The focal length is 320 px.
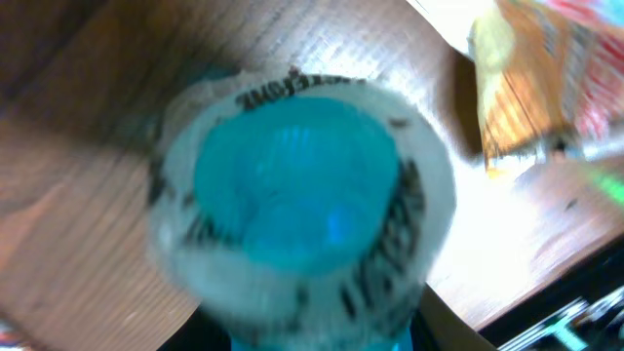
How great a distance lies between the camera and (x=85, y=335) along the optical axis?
0.480 ft

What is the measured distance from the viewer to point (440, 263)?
204mm

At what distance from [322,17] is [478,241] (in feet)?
0.57

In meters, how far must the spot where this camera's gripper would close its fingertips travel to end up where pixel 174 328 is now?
0.11

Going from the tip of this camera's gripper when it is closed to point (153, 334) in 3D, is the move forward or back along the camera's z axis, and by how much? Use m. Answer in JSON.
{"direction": "forward", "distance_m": 0.066}

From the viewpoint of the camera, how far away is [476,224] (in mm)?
188

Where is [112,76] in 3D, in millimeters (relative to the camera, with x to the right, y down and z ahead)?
(-53, -26, 85)

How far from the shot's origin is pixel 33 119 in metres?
0.09

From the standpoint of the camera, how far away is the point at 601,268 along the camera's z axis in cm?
28.8

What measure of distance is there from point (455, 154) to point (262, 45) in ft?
0.33

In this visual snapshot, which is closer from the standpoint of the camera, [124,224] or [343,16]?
[343,16]

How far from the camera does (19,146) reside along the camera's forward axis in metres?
0.09

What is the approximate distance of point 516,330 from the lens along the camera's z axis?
0.989 feet

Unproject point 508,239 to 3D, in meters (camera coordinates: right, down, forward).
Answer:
(0.135, 0.044, 0.212)

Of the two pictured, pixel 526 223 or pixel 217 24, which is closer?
pixel 217 24

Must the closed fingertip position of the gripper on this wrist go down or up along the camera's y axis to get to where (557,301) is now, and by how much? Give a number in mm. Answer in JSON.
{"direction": "down", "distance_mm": 86}

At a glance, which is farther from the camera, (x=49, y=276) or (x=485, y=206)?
(x=485, y=206)

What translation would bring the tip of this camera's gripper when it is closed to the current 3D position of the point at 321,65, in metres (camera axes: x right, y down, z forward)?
(0.004, -0.069, 0.005)

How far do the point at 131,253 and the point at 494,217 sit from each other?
0.635ft

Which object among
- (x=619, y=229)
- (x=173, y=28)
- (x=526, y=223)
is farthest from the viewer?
(x=619, y=229)

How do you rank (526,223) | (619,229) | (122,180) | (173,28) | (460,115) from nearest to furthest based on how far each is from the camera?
(173,28)
(122,180)
(460,115)
(526,223)
(619,229)

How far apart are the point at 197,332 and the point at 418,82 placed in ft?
0.34

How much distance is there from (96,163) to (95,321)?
8.8 centimetres

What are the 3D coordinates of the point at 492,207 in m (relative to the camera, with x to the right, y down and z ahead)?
(0.106, 0.019, 0.181)

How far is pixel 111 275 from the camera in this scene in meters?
0.13

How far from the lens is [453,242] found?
0.630 ft

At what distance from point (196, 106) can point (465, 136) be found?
11.2cm
